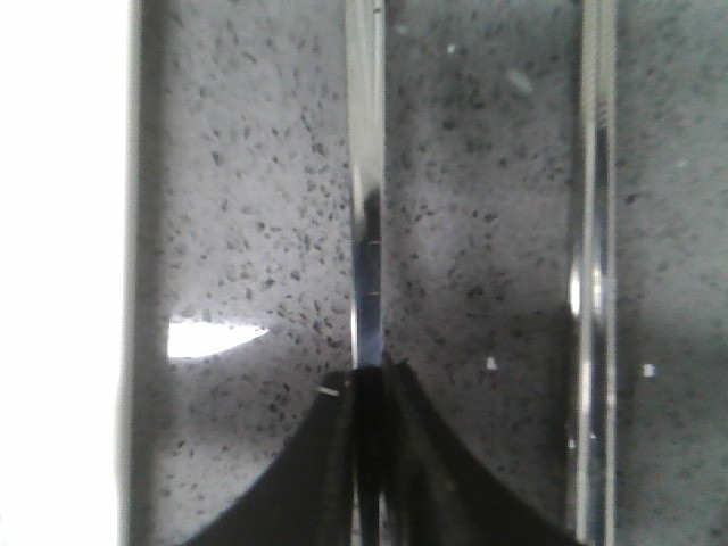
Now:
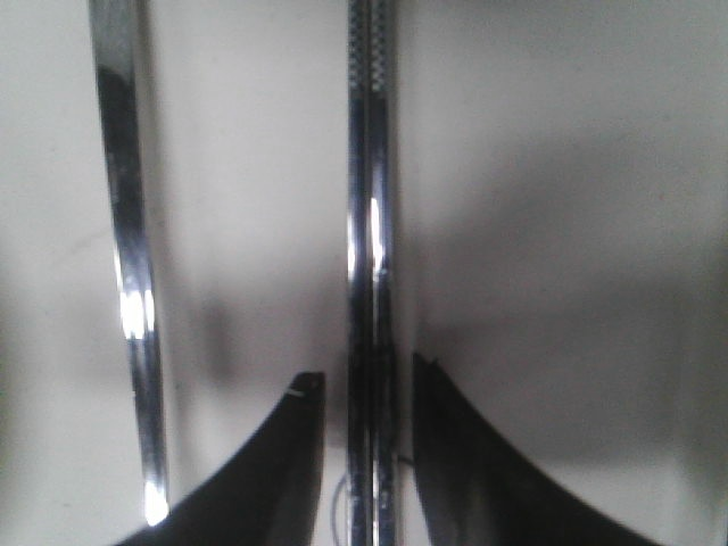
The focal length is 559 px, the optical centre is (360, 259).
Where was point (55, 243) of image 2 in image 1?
out of view
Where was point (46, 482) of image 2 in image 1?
out of view
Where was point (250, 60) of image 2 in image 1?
out of view
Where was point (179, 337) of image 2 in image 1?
out of view
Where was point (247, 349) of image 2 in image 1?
out of view
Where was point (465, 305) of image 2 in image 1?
out of view
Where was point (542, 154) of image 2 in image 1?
out of view
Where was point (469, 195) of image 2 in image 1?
out of view
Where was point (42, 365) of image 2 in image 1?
out of view
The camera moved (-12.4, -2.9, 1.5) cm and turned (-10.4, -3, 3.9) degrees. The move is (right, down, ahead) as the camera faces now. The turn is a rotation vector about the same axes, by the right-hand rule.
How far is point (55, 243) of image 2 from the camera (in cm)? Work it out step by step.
Same point in image 1: out of view, so can't triangulate
Depth by eye ≈ 12.2 cm
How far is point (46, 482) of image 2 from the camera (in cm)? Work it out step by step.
Same point in image 1: out of view, so can't triangulate
Depth by eye ≈ 13.8 cm
